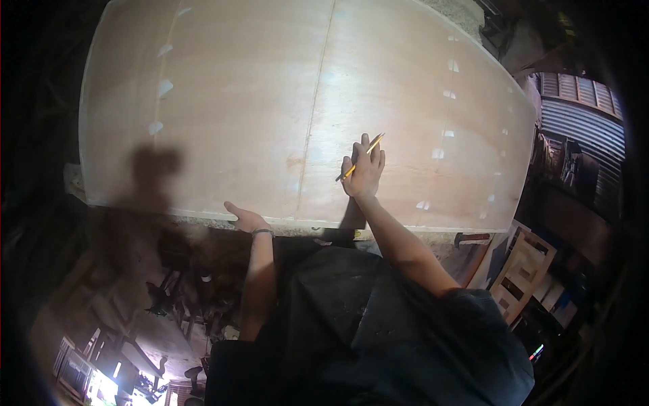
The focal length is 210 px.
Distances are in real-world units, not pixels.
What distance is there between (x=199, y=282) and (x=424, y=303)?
1.768 meters

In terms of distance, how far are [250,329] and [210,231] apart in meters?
1.290

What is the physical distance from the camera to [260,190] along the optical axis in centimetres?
52.5

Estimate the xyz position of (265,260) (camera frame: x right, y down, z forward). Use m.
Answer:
(-0.123, 0.122, 0.475)

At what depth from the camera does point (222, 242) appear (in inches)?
57.99

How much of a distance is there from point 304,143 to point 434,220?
56.0cm

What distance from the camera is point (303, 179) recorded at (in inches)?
21.06

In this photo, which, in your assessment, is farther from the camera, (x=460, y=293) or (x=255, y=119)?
(x=255, y=119)

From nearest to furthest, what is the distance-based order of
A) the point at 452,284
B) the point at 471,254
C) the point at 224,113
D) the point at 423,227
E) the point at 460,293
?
the point at 460,293 → the point at 452,284 → the point at 224,113 → the point at 423,227 → the point at 471,254

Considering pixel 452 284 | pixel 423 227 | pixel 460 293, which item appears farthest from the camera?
pixel 423 227

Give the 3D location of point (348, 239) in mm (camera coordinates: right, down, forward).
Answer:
(105, 103, 696)

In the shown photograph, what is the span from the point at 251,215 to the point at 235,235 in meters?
1.097

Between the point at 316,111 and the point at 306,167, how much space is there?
143 mm

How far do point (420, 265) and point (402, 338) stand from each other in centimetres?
17.2

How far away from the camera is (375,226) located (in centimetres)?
46.3

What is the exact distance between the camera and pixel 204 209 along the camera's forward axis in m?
0.519

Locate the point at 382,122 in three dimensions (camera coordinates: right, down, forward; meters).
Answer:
(0.174, -0.230, 0.498)

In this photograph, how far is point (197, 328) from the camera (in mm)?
1645

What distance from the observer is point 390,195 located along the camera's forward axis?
605mm

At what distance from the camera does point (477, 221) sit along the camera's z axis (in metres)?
0.766

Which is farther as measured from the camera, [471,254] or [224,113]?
[471,254]

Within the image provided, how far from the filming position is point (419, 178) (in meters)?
0.594
